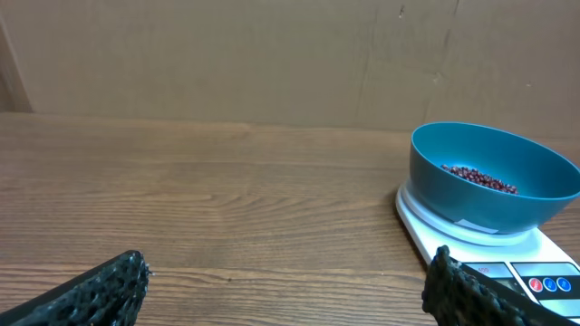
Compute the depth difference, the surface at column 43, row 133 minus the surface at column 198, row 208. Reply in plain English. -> Around 153 mm deeper.
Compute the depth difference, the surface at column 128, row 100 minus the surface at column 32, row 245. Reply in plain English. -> Around 282 mm deeper.
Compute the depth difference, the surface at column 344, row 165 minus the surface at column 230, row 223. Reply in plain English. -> Around 136 mm deeper.
